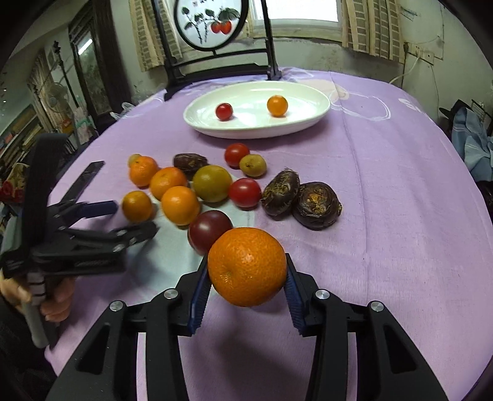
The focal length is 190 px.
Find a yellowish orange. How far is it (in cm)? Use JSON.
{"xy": [137, 206], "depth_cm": 17.6}
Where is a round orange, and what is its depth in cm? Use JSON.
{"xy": [247, 267], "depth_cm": 8.7}
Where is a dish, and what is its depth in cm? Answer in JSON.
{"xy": [308, 122], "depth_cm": 22.1}
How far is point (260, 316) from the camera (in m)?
0.12
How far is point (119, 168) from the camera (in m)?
0.28
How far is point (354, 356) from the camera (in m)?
0.09
